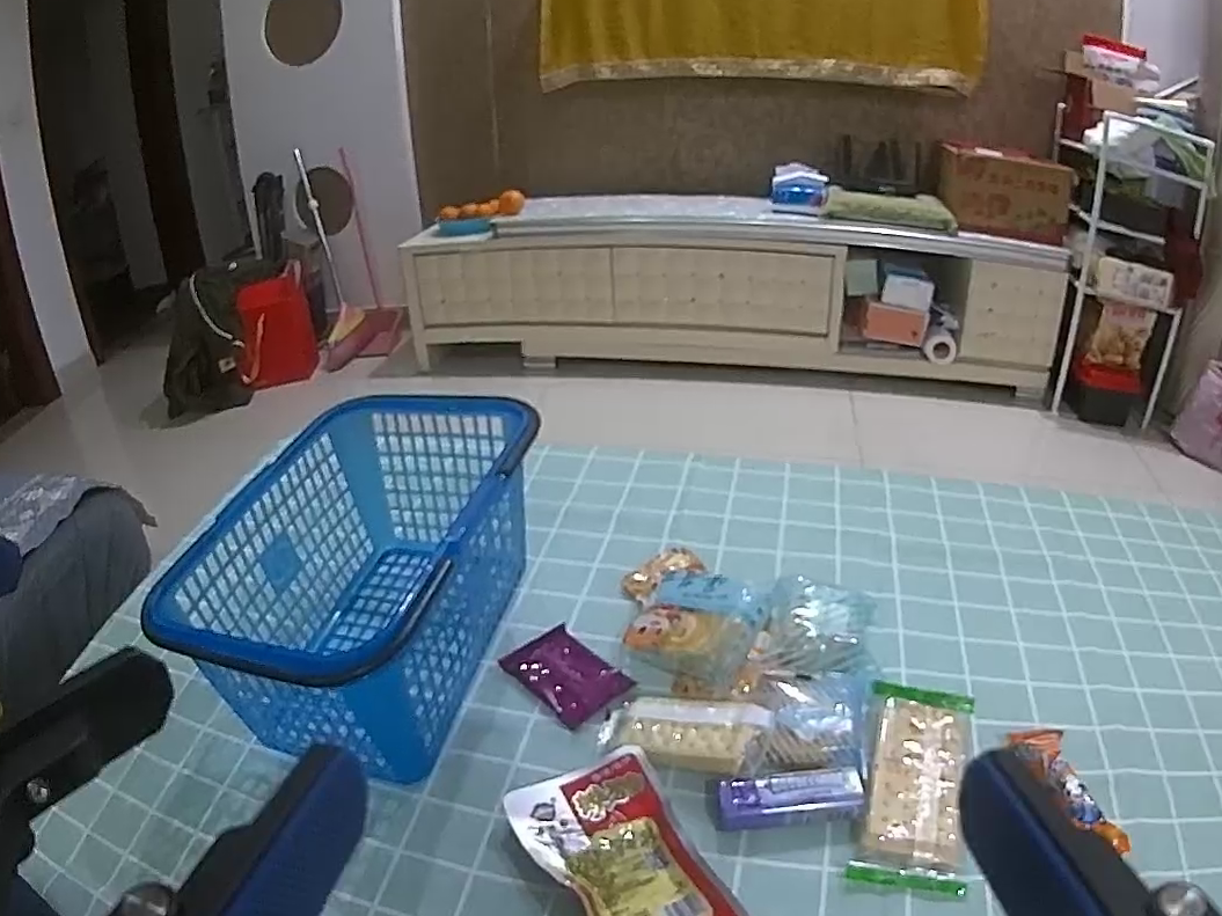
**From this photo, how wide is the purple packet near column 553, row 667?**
0.045 m

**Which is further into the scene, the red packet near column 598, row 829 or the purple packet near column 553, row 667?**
the purple packet

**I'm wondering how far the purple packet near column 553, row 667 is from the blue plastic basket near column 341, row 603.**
0.182 m

